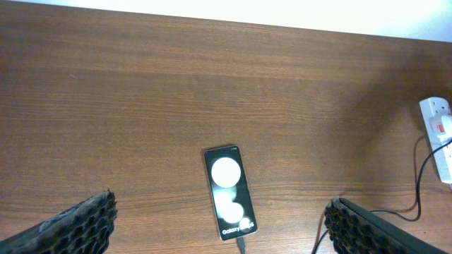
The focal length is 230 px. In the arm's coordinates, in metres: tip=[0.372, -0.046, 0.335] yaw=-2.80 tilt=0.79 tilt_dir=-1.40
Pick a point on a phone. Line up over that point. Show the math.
Phone: at (234, 212)
Going straight down, the gripper lands at: (192, 203)
Error right in the picture ≈ 0.078 m
Error up in the picture ≈ -0.015 m
Picture right, in the arm's axes = (cos(yaw), sin(yaw)) = (cos(-2.80), sin(-2.80)) = (-0.942, -0.335)
Picture up, in the arm's axes = (-sin(yaw), cos(yaw)) = (0.335, -0.942)
Move = error right × picture right + error up × picture up = 0.078 × (-0.942, -0.335) + (-0.015) × (0.335, -0.942) = (-0.079, -0.012) m
Target = tip + move = (0.372, -0.046) + (-0.079, -0.012) = (0.293, -0.058) m
Distance to move = √((-0.079)² + (-0.012)²) = 0.080 m
Lined up before moving (within 0.02 m)? 0.080 ≥ 0.02, so no
